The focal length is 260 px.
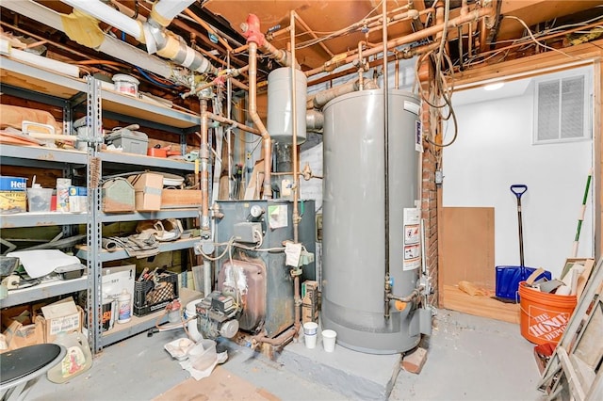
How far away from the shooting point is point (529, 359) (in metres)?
1.75

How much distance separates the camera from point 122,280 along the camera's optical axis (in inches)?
78.8

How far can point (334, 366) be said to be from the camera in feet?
4.96

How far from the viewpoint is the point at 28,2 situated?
1556 mm

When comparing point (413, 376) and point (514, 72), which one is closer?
point (413, 376)

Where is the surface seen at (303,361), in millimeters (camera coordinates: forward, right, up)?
(1610, 14, -992)

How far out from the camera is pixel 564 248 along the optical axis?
9.33 ft

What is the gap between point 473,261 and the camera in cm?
320

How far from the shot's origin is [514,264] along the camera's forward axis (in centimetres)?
308

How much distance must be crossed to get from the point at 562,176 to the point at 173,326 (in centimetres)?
413

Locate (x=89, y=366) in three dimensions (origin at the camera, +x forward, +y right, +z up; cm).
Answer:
(164, -132, -104)

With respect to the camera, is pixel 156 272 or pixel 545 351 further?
pixel 156 272

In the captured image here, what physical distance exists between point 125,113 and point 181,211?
38.6 inches

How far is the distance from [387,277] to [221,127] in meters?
1.99

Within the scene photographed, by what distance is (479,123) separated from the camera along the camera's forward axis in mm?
3365

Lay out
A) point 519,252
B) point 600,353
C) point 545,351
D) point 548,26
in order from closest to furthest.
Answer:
point 600,353
point 545,351
point 548,26
point 519,252

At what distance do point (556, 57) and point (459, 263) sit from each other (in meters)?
2.24

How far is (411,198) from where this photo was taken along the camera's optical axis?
5.54ft

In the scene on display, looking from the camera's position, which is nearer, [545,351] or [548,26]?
[545,351]

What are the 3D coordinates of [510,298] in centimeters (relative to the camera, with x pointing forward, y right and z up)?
(273, 217, -103)

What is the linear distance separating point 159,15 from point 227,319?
195 cm

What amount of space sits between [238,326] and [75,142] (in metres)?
1.70

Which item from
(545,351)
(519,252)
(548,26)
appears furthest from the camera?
(519,252)
